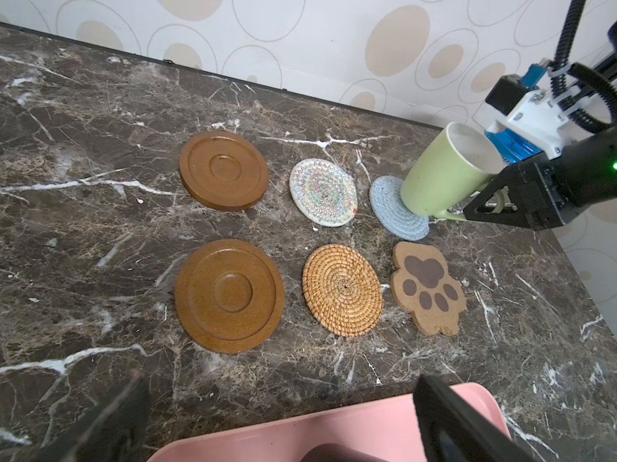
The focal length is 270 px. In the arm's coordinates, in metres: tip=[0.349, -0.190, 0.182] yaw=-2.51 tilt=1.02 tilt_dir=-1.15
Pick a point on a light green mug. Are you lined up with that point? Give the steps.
Light green mug: at (443, 174)
Going straight down, the gripper lands at: (216, 402)
Error right in the picture ≈ 0.241 m
Error up in the picture ≈ 0.229 m
Picture right, in the arm's axes = (cos(yaw), sin(yaw)) = (cos(-2.51), sin(-2.51)) = (-0.807, -0.590)
Picture up, in the arm's axes = (-sin(yaw), cos(yaw)) = (0.590, -0.807)
Move = error right × picture right + error up × picture up = 0.241 × (-0.807, -0.590) + 0.229 × (0.590, -0.807) = (-0.059, -0.327) m
New position = tip + move = (0.349, -0.190) + (-0.059, -0.327) = (0.290, -0.517) m
Distance to move = √((-0.059)² + (-0.327)²) = 0.332 m
Lined up (within 0.02 m)? 0.332 ≥ 0.02, so no
